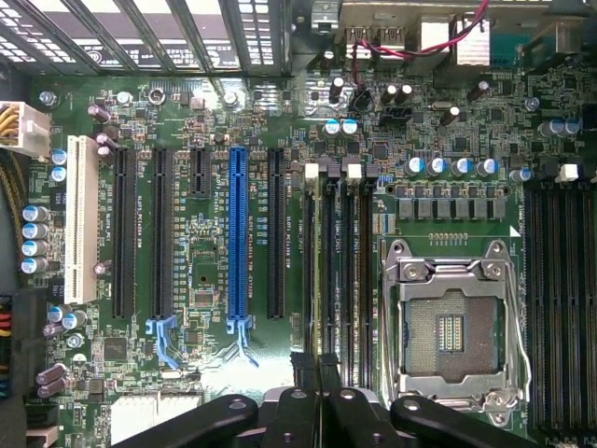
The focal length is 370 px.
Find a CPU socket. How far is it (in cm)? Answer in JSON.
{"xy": [452, 347], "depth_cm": 20.1}
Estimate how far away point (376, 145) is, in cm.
20.6
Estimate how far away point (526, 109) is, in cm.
20.9
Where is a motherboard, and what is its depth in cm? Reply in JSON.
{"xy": [264, 221], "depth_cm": 20.2}
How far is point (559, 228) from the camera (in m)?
0.205
